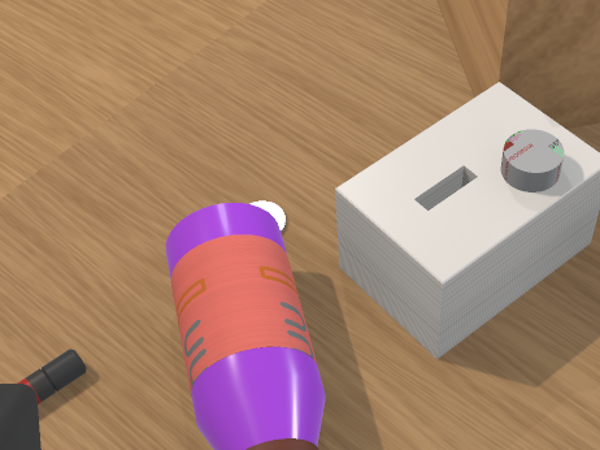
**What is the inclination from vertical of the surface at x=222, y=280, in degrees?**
81

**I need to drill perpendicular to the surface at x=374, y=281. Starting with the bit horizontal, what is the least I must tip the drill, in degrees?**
0

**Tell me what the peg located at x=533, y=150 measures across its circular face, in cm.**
2.0

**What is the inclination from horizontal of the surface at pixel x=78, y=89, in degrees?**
0

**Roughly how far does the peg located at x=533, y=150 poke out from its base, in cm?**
1.0

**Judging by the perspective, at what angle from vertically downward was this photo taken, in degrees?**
40

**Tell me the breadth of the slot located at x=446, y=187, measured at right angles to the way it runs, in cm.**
0.7

